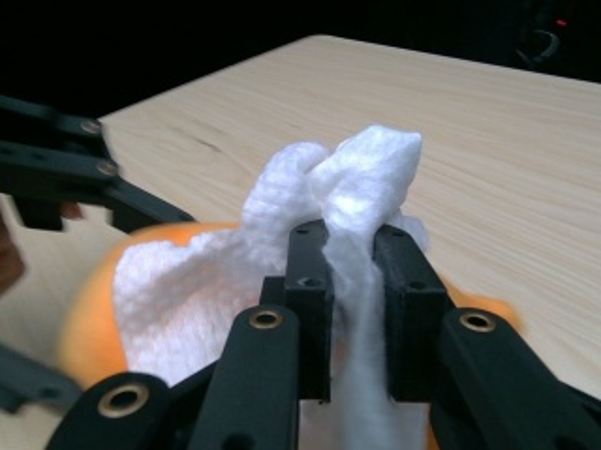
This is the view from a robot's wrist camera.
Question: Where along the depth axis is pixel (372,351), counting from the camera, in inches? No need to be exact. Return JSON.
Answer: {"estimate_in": 3}

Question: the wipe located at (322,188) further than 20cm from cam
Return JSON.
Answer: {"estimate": false}

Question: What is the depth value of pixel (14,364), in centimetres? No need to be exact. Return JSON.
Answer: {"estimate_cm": 11}

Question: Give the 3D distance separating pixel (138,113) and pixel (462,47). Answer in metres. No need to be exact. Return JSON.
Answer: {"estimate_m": 1.45}

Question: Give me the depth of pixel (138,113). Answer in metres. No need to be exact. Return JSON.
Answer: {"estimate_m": 0.51}

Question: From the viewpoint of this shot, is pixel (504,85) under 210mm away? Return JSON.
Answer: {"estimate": false}

